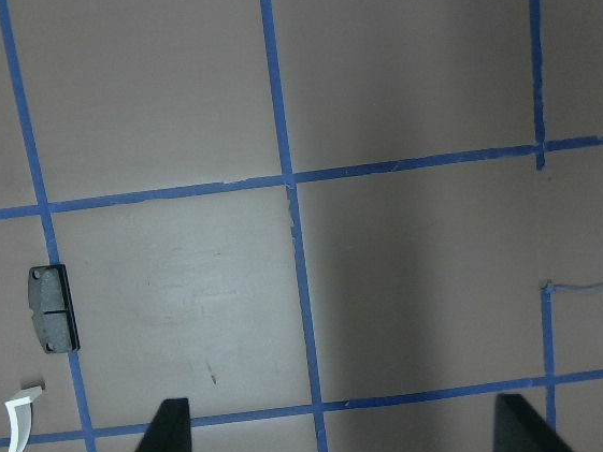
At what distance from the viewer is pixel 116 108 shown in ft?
1.53

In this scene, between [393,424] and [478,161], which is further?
[393,424]

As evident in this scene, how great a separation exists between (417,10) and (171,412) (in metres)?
0.43

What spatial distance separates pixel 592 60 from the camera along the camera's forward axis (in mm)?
465

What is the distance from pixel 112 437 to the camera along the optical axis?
521mm

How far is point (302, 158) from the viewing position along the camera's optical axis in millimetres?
476

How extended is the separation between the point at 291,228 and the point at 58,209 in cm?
22.6

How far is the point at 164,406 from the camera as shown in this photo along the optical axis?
0.456 feet

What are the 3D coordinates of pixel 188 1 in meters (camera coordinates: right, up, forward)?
(-0.102, 0.204, 0.453)

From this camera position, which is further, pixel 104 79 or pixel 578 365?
pixel 578 365

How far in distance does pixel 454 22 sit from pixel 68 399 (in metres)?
0.53

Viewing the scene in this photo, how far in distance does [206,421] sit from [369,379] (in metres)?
0.17

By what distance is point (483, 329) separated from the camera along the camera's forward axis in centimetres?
50.5

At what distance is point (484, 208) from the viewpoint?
1.593 ft

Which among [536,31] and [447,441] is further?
[447,441]

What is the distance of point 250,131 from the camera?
0.47 metres

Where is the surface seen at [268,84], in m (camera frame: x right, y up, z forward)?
(-0.031, 0.132, 0.465)

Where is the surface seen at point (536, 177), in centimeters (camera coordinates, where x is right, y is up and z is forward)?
(22.7, 4.7, 48.1)

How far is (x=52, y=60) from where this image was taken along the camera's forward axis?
459 mm

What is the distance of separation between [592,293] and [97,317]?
0.50 metres

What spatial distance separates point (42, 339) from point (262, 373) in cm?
22.2
